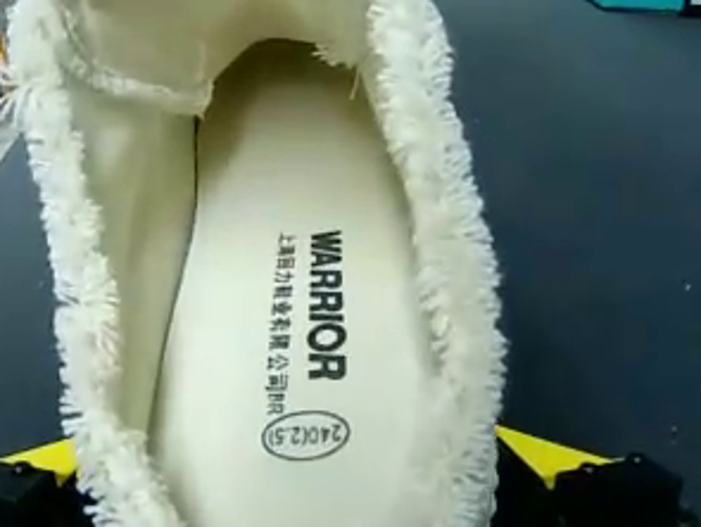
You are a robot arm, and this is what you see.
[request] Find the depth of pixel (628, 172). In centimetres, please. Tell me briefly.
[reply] The estimated depth of pixel (628, 172) from the camera is 18.0 cm.
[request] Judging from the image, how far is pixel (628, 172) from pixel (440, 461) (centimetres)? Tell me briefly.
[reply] The distance from pixel (628, 172) to pixel (440, 461) is 16.8 cm.
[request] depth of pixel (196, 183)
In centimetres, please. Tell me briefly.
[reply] Pixel (196, 183) is at a depth of 14.3 cm.
